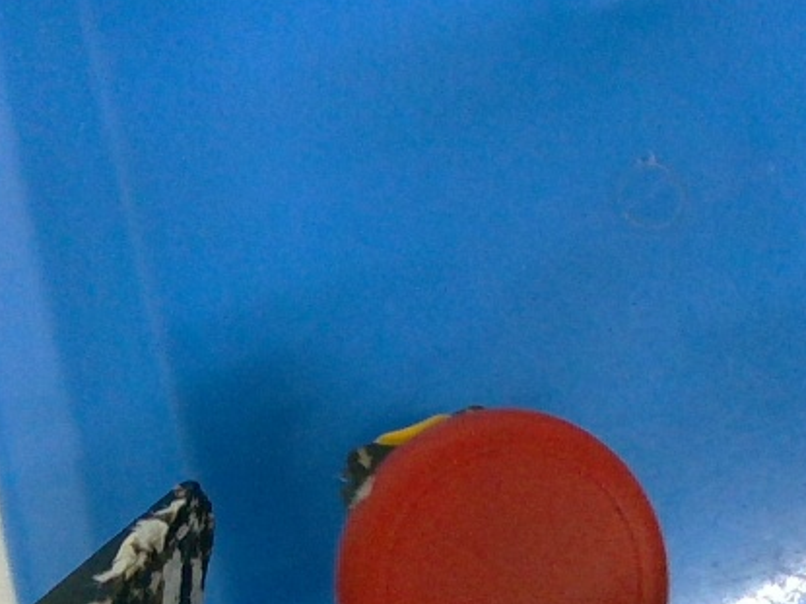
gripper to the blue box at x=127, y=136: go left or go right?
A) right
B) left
B

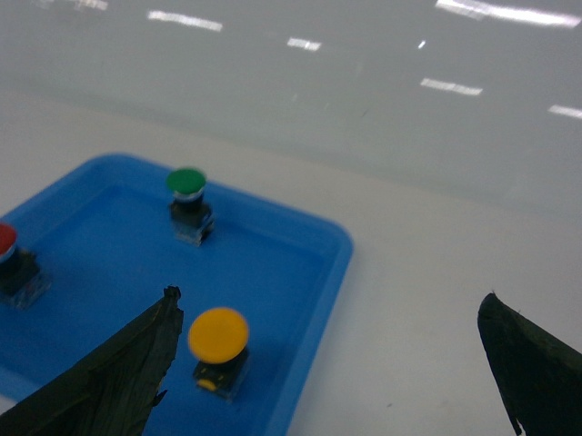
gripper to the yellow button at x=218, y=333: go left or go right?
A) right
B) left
B

